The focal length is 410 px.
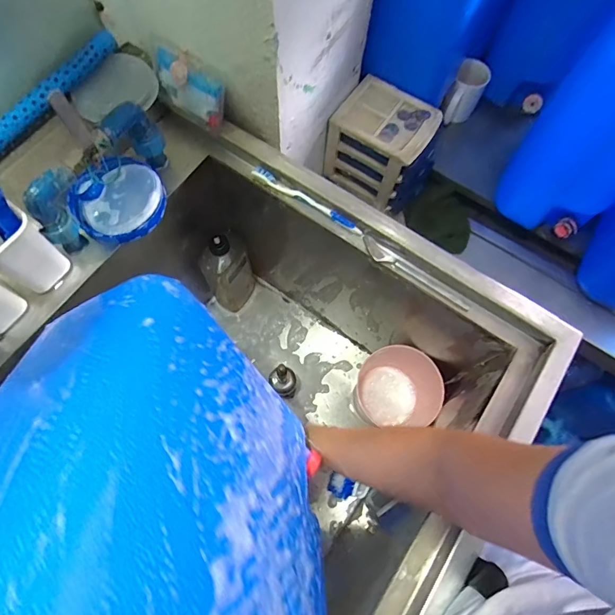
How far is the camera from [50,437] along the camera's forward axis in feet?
0.742

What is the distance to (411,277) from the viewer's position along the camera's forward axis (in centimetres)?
55.4

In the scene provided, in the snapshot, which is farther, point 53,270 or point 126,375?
point 53,270

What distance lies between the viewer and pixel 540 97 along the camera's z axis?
0.883m

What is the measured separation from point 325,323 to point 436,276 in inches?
17.02

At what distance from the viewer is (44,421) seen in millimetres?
238

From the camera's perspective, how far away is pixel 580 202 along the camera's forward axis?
102.4 cm

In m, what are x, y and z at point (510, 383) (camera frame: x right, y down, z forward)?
(0.251, 0.094, 0.504)

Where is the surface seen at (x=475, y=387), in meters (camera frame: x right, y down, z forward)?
(0.248, 0.118, 0.601)

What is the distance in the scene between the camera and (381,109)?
745mm

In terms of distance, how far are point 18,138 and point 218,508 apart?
521 millimetres

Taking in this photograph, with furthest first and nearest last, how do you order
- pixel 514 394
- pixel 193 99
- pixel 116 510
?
pixel 193 99 > pixel 514 394 > pixel 116 510

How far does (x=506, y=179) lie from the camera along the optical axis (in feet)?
3.656

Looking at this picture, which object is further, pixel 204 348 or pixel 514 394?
pixel 514 394

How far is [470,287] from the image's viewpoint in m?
0.524

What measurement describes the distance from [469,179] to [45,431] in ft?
3.808

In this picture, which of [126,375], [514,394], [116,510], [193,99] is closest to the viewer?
[116,510]

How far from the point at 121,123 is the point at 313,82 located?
0.276 m

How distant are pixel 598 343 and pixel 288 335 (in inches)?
25.58

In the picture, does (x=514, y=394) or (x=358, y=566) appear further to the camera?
(x=358, y=566)

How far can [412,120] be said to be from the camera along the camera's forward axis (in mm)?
739

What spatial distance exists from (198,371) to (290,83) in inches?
16.24

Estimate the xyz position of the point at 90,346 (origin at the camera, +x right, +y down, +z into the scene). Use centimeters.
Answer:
(-15.6, 2.8, 29.3)
